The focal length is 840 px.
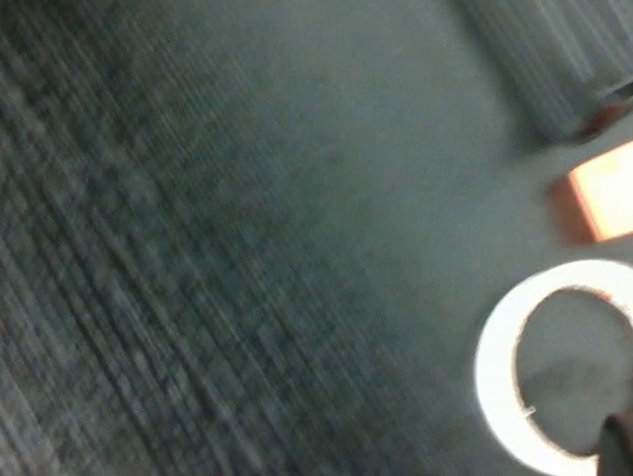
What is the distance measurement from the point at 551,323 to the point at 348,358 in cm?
10.4

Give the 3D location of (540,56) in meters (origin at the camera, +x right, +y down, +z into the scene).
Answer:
(0.107, -0.086, 0.404)

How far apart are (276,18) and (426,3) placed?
2.94 inches

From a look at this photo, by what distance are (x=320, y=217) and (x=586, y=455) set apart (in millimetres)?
169

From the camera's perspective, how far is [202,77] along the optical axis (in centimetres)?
37.8

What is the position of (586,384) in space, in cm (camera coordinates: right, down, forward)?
(13.0, 7.1, 40.7)

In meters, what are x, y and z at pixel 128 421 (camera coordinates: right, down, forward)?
(-0.077, 0.075, 0.347)

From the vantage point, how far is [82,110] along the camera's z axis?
0.364 meters

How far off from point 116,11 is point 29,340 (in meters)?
0.146

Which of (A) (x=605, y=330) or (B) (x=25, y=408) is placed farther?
(A) (x=605, y=330)

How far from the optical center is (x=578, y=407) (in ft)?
1.325

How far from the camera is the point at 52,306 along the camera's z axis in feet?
1.144

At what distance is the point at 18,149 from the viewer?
0.356 metres

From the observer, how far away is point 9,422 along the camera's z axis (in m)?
0.337

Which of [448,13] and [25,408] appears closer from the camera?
[25,408]

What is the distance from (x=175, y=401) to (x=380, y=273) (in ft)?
0.352

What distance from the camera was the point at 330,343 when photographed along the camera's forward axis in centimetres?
37.5

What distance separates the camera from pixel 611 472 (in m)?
0.109

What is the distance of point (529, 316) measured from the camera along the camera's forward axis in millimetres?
403

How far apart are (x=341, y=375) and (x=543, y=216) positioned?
12.7 cm
